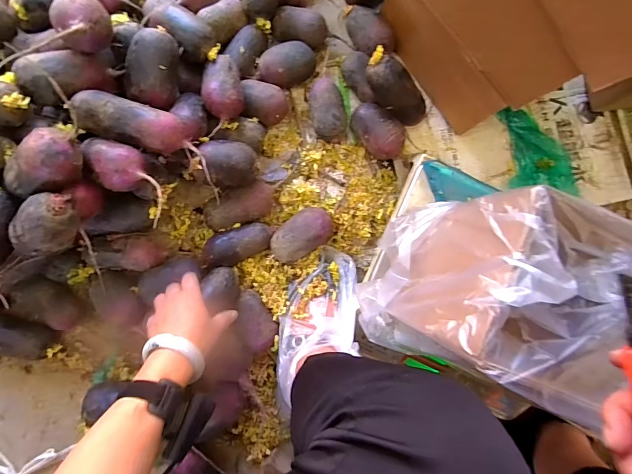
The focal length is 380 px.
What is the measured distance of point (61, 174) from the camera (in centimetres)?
43.5

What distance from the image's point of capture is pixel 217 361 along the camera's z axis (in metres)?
0.55

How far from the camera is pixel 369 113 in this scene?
0.59 m

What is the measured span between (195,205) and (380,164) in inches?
12.66

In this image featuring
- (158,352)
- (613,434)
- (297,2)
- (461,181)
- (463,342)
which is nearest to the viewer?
(613,434)

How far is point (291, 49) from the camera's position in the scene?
0.58 meters

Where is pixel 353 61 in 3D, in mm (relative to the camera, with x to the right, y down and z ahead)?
(60, -288, 604)

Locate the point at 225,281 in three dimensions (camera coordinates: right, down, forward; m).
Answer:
(-0.132, 0.063, 0.543)

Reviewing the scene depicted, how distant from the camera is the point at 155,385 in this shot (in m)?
0.38

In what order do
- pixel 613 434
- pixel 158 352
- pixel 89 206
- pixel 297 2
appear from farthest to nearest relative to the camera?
pixel 297 2 → pixel 89 206 → pixel 158 352 → pixel 613 434

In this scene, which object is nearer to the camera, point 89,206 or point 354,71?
point 89,206

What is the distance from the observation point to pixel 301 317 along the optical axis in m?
0.56

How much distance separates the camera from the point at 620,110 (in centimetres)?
71.5

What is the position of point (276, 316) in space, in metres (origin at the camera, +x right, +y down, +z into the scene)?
(-0.061, 0.121, 0.580)

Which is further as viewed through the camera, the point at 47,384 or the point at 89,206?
the point at 47,384

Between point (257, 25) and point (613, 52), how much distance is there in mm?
472

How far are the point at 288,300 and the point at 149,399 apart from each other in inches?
9.81

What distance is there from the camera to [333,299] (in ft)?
1.90

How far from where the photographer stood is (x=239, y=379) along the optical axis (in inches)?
21.89

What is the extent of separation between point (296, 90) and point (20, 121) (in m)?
0.40

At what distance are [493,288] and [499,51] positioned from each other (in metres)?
0.34

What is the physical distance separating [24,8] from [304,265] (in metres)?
0.56

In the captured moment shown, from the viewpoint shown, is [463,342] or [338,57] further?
[338,57]
